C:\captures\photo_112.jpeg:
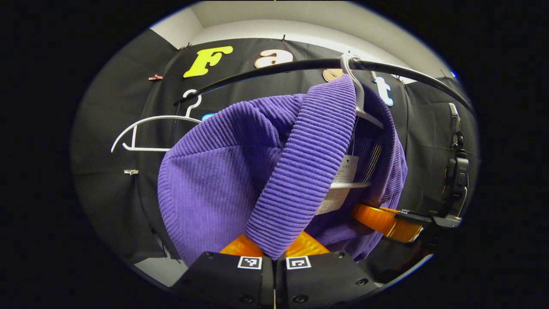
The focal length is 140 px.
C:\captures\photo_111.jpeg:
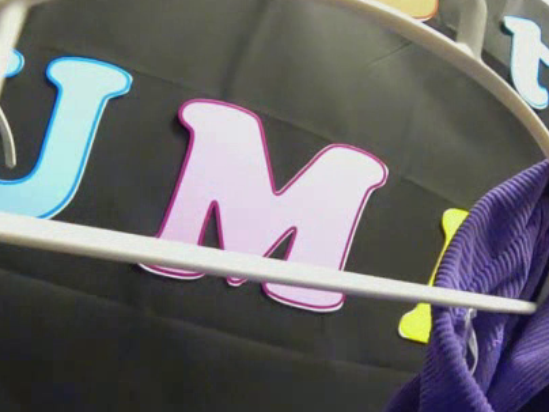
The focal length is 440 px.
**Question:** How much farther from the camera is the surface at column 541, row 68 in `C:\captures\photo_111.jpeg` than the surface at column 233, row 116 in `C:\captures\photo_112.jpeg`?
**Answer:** 72.7 centimeters.

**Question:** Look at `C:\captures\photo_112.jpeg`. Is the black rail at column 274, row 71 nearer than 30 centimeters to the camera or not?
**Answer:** Yes.

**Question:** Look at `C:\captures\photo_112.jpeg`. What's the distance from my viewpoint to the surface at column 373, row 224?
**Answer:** 10.8 centimeters.

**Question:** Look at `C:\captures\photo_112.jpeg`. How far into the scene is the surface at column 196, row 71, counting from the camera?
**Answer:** 59.9 centimeters.

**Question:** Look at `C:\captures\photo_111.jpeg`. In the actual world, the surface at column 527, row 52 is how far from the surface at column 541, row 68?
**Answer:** 5.1 centimeters.

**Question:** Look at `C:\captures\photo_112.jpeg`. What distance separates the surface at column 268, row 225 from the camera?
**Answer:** 7.7 centimeters.

